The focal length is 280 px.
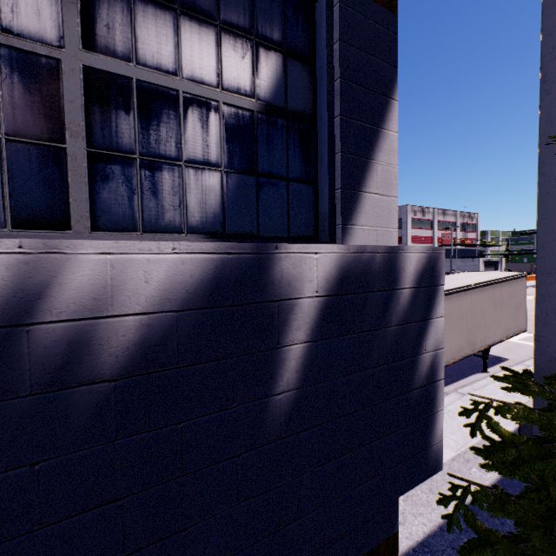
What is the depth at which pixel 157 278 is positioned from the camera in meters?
0.98

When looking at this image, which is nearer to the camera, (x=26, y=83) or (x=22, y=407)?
(x=22, y=407)

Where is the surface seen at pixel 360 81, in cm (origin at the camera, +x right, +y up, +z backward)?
(49, 118, -167)

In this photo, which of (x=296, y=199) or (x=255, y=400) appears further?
(x=296, y=199)

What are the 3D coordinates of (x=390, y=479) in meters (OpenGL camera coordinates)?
(0.66, -1.17, -1.62)

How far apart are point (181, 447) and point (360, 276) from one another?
110 centimetres

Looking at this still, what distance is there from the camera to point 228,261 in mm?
1104

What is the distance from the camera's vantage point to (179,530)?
3.43ft

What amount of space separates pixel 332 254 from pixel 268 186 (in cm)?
54

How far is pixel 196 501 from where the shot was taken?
1075 millimetres

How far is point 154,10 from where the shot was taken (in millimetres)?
1249

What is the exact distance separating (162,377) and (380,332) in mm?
1126

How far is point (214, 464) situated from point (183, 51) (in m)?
1.83

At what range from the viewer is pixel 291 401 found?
127 cm

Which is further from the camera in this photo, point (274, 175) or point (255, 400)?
point (274, 175)

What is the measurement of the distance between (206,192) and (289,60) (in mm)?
944

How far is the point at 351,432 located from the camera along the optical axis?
1.46m

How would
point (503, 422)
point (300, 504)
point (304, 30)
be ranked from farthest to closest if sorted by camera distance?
1. point (503, 422)
2. point (304, 30)
3. point (300, 504)

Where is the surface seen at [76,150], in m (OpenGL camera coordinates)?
(-0.82, 0.52, -1.13)

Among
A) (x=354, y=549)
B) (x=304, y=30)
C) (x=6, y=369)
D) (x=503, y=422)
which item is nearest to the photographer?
(x=6, y=369)

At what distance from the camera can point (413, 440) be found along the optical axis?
5.61ft

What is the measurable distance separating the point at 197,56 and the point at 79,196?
2.88ft

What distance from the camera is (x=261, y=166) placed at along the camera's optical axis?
5.01ft
